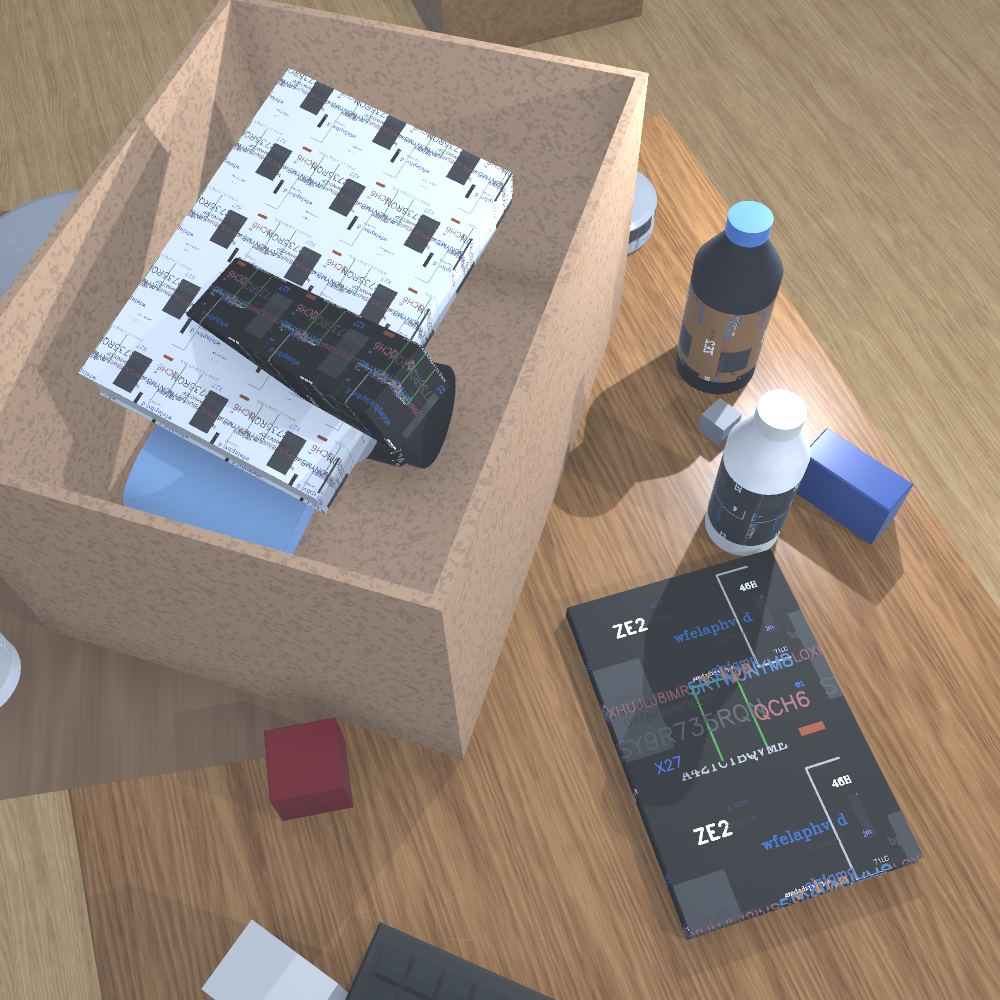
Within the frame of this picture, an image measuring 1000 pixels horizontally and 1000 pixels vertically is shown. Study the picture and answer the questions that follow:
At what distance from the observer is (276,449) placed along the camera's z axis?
1.992ft

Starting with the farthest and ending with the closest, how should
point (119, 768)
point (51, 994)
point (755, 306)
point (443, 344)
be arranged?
point (51, 994)
point (443, 344)
point (755, 306)
point (119, 768)

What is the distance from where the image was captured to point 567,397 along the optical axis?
2.372ft

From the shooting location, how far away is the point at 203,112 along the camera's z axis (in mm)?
749

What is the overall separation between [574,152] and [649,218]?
0.489 ft

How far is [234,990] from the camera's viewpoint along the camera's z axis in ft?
1.904

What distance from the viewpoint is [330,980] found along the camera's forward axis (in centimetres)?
58.2

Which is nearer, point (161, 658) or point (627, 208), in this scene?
point (161, 658)

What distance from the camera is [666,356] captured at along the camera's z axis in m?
0.857

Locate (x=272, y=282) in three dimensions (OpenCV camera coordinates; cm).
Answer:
(-13.0, -12.4, 61.7)

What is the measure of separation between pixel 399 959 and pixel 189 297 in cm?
39.9

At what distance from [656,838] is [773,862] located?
0.070 m

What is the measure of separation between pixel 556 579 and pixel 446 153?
0.293 m

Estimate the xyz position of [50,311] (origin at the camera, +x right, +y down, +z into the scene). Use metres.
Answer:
(-0.266, -0.112, 0.641)

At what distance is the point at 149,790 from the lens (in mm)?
683

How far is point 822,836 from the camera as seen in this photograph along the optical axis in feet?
2.131

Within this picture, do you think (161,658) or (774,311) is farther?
(774,311)
